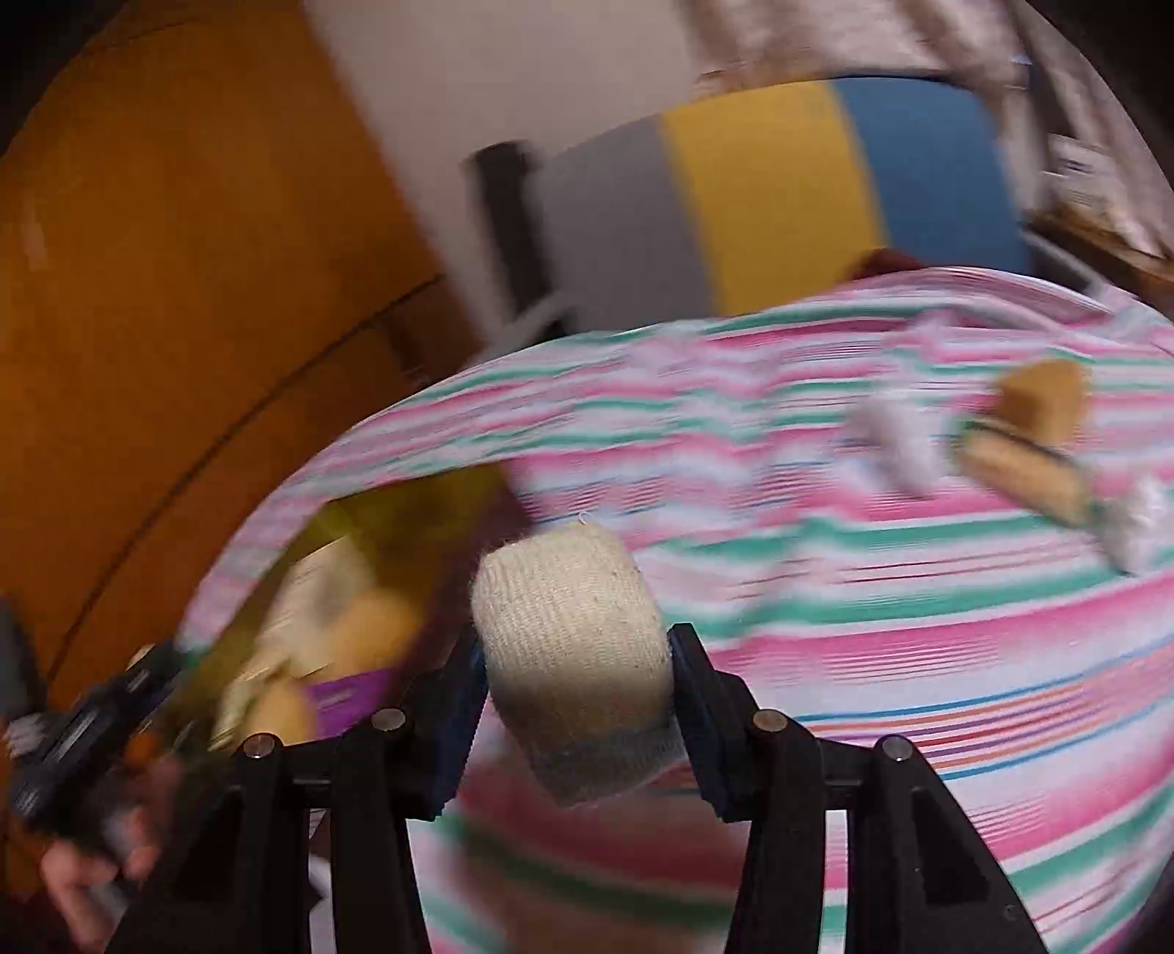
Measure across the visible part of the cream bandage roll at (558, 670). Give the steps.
Physical size ≈ 4.5 cm
Edges: (490, 694), (666, 632)
Size in the image = √((666 - 490)² + (694 - 632)²) = 187 px
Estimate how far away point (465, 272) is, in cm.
134.3
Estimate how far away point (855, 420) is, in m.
0.245
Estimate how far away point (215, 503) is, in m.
0.729
